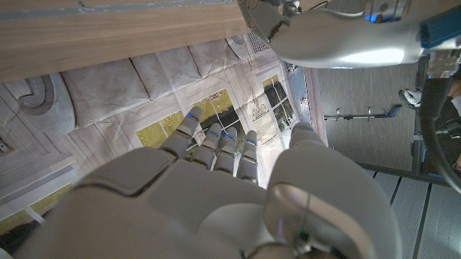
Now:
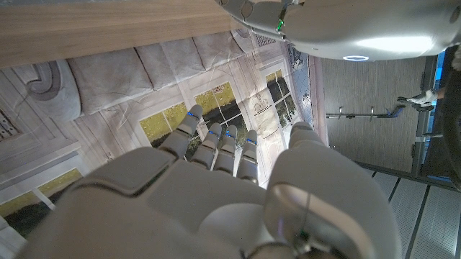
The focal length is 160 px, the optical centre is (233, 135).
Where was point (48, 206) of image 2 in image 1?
[40, 224]
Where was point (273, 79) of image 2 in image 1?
[270, 84]
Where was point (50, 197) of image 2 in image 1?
[44, 214]
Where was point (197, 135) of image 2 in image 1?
[194, 143]
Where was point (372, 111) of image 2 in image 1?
[369, 112]
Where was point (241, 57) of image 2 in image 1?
[237, 63]
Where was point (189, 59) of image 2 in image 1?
[185, 67]
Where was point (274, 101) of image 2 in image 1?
[272, 106]
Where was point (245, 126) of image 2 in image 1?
[244, 132]
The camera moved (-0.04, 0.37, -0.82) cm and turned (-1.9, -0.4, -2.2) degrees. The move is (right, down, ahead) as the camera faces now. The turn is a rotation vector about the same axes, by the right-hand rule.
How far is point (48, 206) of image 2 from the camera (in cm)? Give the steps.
In image 1: (40, 224)
Lens distortion: small, but non-square pixels can throw off triangulation
Estimated depth ~ 42.0 cm
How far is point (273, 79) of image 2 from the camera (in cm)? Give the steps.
In image 1: (270, 84)
Lens distortion: small
Corrected for the turn = (270, 84) rotated by (1.9, 0.4, 2.2) degrees = (274, 80)
Shift in x = 274 - 273 = 1 px, too small to triangulate
Estimated depth ~ 75.6 cm
